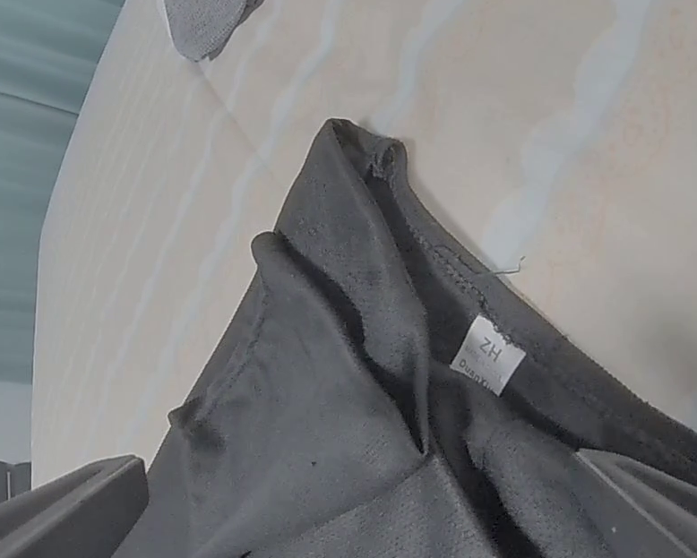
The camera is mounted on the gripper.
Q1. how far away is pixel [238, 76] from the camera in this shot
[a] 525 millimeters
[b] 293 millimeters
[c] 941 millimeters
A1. b

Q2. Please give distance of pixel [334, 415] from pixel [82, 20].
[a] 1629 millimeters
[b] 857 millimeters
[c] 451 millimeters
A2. a

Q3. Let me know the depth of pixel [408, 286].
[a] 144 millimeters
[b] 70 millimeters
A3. a

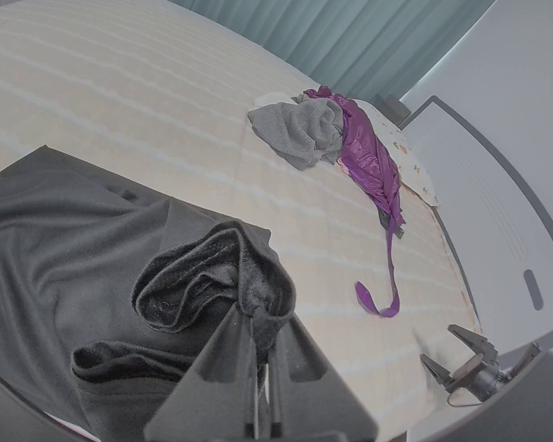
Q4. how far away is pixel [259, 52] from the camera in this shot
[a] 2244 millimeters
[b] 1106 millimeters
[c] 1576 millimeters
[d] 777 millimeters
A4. d

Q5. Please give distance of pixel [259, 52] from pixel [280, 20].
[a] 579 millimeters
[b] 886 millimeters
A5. a

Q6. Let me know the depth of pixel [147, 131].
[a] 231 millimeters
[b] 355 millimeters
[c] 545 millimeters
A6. a

